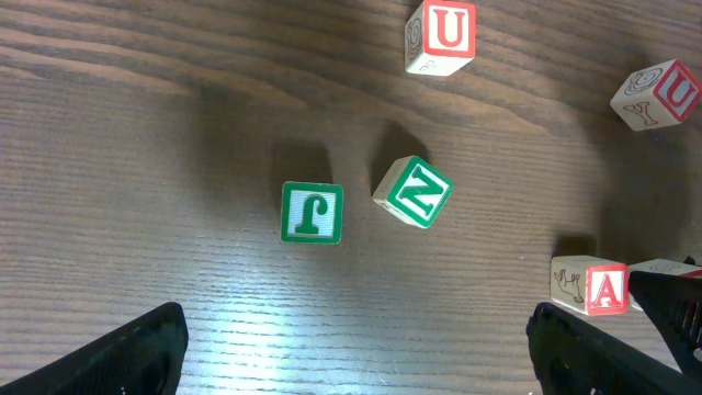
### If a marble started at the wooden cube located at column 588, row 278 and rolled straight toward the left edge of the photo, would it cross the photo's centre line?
Yes.

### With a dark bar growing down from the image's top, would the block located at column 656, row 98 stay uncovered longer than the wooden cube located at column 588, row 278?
No.

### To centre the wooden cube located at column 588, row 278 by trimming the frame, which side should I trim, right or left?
Left.

